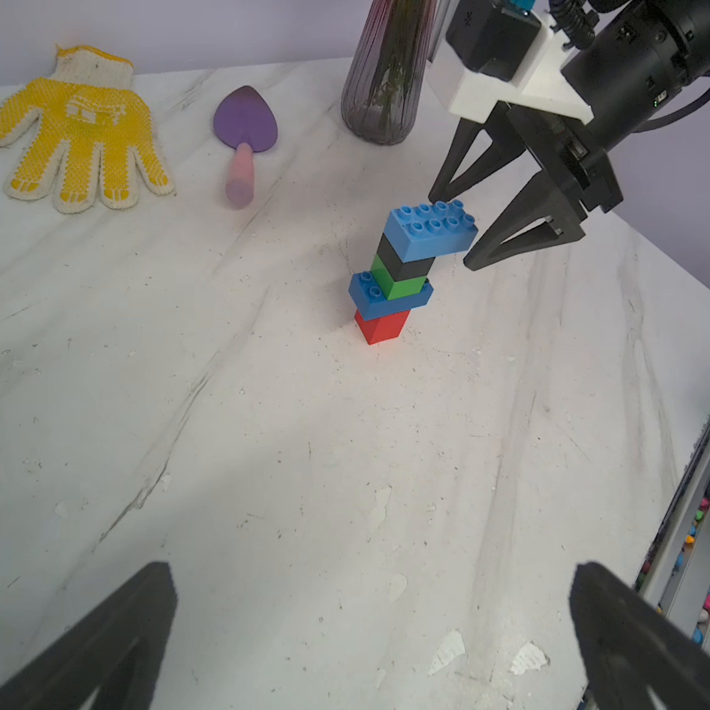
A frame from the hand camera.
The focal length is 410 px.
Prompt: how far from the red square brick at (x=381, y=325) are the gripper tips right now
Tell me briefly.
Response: That's about 26.5 cm.

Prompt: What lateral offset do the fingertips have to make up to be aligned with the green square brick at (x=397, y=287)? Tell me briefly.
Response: Estimate: 1.3 cm to the right.

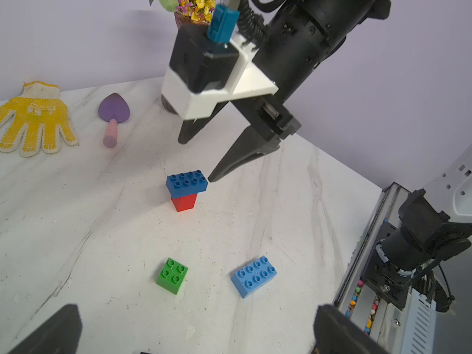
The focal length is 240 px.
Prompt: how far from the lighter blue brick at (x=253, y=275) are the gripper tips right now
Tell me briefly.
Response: That's about 28.1 cm.

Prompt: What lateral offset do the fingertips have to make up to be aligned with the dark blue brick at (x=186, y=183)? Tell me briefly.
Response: Estimate: 2.5 cm to the left.

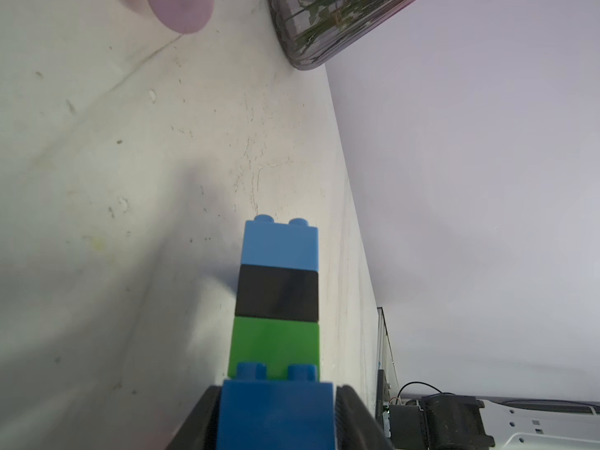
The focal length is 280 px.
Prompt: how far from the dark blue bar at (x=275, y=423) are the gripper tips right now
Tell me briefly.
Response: That's about 2.0 cm.

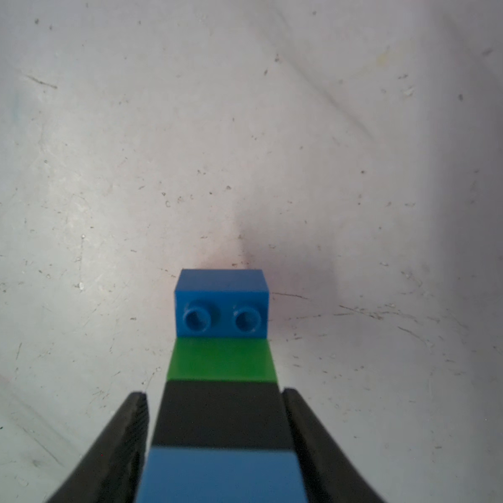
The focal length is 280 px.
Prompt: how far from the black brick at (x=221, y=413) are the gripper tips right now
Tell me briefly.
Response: That's about 2.9 cm.

